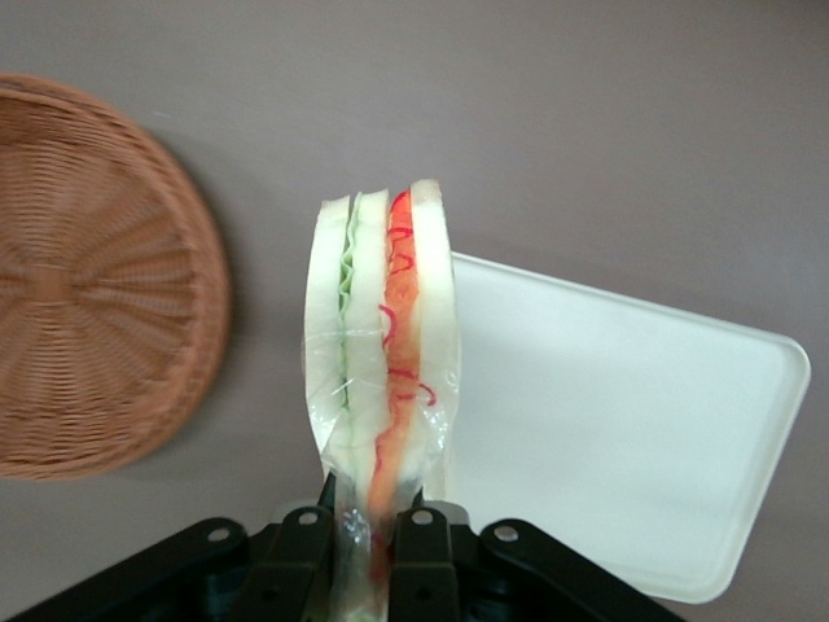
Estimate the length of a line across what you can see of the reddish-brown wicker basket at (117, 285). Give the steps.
True size: about 25.8 cm
Opposite edges: (114, 110), (114, 467)
Apparent size = 467 - 110 = 357 px
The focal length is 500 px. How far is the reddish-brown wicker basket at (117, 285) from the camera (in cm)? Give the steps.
Distance = focal length * true size / apparent size = 500 * 25.8 / 357 = 36.1 cm
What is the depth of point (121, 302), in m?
0.40
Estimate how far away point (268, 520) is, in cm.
45.1
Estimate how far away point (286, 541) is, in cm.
10.8
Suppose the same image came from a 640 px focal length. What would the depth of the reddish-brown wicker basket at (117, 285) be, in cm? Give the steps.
Distance = focal length * true size / apparent size = 640 * 25.8 / 357 = 46.3 cm
